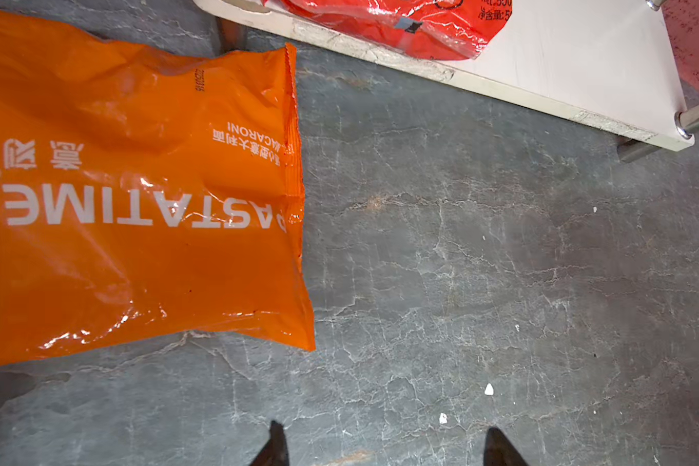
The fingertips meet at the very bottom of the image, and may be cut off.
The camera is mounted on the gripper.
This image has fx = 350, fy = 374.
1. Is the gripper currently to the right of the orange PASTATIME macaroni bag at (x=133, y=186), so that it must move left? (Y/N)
Y
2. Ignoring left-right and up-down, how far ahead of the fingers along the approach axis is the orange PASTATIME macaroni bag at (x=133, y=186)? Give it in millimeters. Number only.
92
